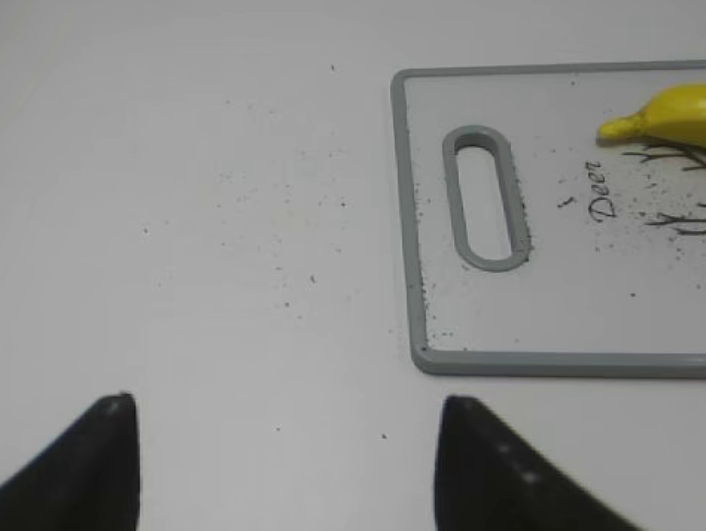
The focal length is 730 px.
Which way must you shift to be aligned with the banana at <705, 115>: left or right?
right

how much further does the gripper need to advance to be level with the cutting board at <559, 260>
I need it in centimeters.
27.2

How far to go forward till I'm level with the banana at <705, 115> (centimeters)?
32.0

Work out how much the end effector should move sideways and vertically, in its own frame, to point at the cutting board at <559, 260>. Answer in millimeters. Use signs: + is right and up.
150, -69

